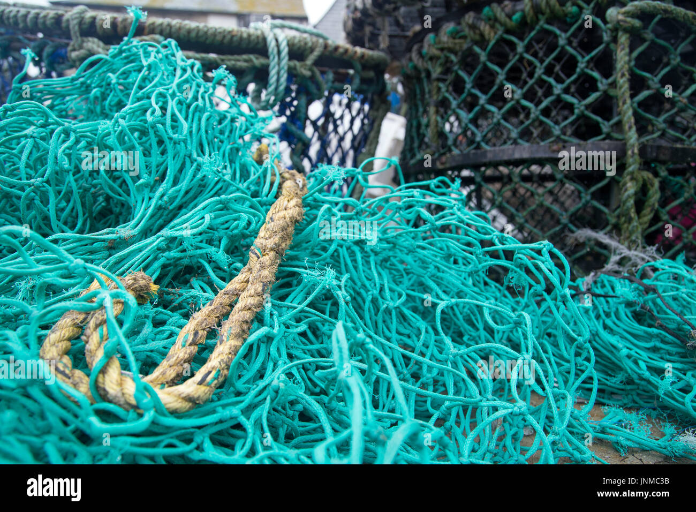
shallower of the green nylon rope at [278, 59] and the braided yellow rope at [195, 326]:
braided yellow rope
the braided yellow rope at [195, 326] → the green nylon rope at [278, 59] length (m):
0.735
